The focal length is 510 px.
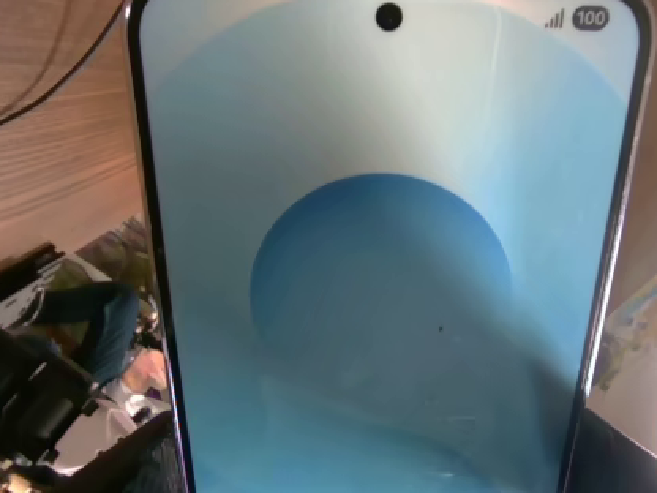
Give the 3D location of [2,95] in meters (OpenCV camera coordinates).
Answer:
(-0.208, -0.097, 0.348)

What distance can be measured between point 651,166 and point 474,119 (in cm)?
87.6

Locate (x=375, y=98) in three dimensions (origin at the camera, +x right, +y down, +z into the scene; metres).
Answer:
(0.007, -0.021, 0.072)

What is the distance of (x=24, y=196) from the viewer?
47.3cm

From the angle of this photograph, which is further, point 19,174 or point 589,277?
point 19,174

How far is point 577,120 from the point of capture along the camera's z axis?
2.76 inches

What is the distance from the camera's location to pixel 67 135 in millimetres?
459

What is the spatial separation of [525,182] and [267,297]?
4.4 centimetres

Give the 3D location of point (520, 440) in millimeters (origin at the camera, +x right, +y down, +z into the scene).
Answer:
(34, 34, 87)

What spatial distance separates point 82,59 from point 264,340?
38.6cm

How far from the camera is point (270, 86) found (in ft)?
0.24

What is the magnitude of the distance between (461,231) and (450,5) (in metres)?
0.03

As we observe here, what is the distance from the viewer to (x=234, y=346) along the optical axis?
0.284 feet

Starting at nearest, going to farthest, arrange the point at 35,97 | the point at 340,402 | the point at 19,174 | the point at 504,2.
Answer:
1. the point at 504,2
2. the point at 340,402
3. the point at 35,97
4. the point at 19,174

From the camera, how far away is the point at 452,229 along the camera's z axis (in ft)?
0.25

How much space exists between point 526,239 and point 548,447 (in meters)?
0.04

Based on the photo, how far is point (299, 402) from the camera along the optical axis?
0.293 feet

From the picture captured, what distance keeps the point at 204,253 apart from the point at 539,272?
52 mm

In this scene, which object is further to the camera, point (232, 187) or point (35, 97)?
point (35, 97)

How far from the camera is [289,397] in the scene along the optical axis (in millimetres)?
89

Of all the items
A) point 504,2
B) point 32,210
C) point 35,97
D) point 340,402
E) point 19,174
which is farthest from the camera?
point 32,210

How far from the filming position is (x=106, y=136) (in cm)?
53.6
